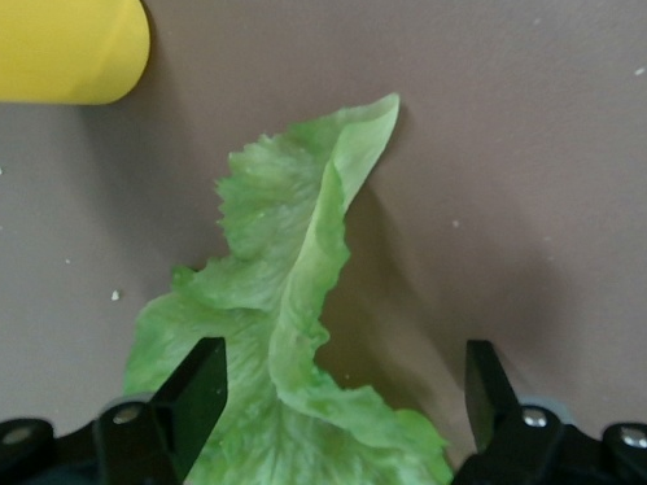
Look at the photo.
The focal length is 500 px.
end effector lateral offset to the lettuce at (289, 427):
0.020 m left
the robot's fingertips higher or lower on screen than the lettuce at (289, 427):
higher
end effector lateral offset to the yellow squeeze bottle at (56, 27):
0.081 m left
